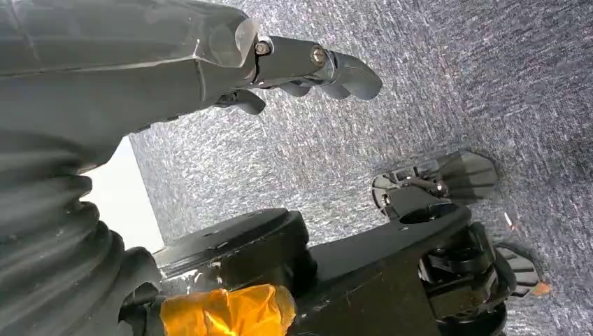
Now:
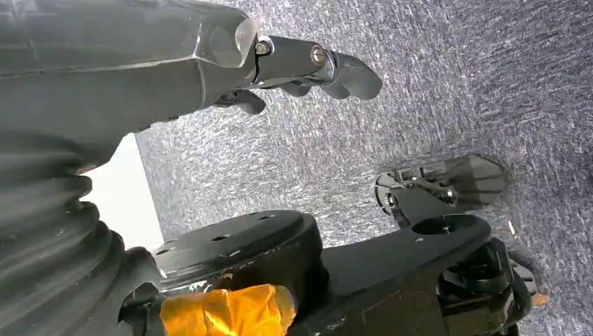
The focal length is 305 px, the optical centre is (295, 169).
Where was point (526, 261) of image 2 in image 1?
[525, 251]
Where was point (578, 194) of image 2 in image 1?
[568, 181]
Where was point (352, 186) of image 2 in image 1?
[349, 191]
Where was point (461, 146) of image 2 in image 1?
[451, 143]
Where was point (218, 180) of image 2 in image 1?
[219, 195]
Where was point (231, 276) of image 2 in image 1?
[219, 264]
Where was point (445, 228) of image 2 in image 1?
[432, 218]
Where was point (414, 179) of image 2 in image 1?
[408, 178]
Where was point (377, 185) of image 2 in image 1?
[373, 187]
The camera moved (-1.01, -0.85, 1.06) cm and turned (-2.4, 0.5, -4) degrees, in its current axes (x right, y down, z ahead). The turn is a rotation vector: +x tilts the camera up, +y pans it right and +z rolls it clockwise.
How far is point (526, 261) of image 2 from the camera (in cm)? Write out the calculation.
Same point in image 1: (525, 251)
Lens distortion: small
Without the rotation = (525, 251) rotated by (2.4, -0.5, 4) degrees = (513, 252)
Shift in x = 513 - 526 = -13 px
Pixels from centre = 513 - 295 = 218 px
Depth = (focal length · move right - pixels from centre · move ahead) / shift = (305 · (-1.01) - 218 · 1.06) / (-13) = (-308.05 - 231.08) / (-13) = -539.13 / (-13) = 41.5 cm
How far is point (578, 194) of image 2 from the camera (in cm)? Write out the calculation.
Same point in image 1: (568, 181)
Lens distortion: small
Without the rotation = (568, 181) rotated by (2.4, -0.5, 4) degrees = (562, 187)
Shift in x = 562 - 578 = -16 px
Pixels from centre = 562 - 295 = 267 px
Depth = (focal length · move right - pixels from centre · move ahead) / shift = (305 · (-1.01) - 267 · 1.06) / (-16) = (-308.05 - 283.02) / (-16) = -591.07 / (-16) = 36.9 cm
